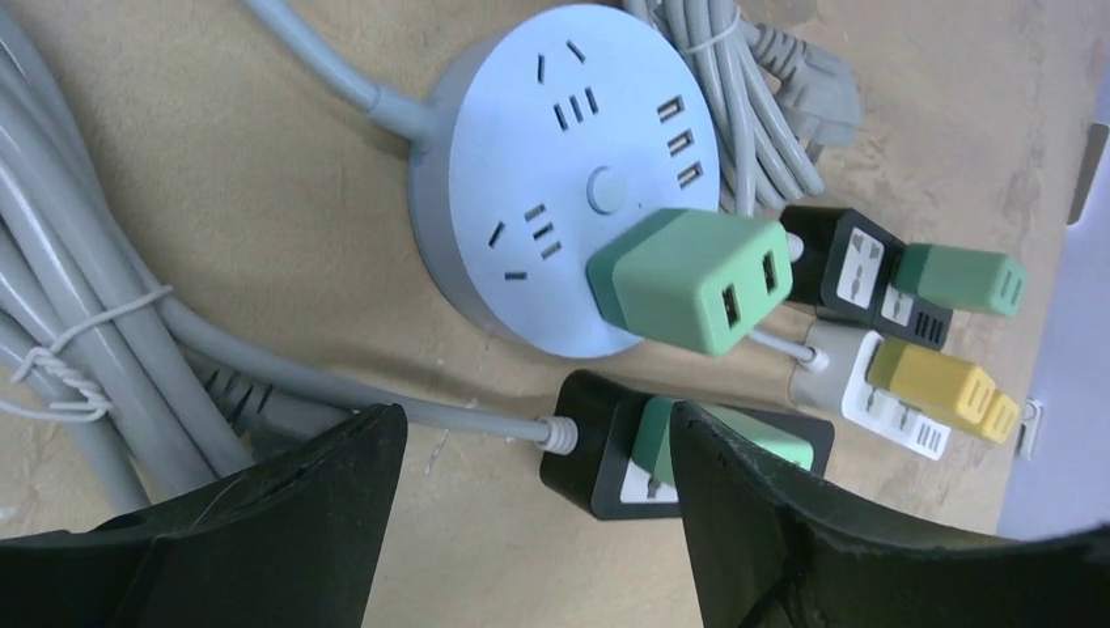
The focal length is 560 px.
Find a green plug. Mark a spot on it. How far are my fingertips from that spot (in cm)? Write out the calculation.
Where the fingertips would meet: at (533, 414), depth ≈ 14.8 cm
Green plug: at (691, 278), depth ≈ 14.5 cm
Forward = object depth − fingertip depth = 14.5 − 14.8 = -0.3 cm
Right of the fingertips ≈ 4.1 cm
Down from the fingertips ≈ -3.6 cm
Distance = √(forward² + right² + down²) = √((-0.3)² + 4.1² + (-3.6)²) = 5.5 cm
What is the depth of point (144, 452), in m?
0.122
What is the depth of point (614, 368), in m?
0.233
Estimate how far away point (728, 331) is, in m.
0.152
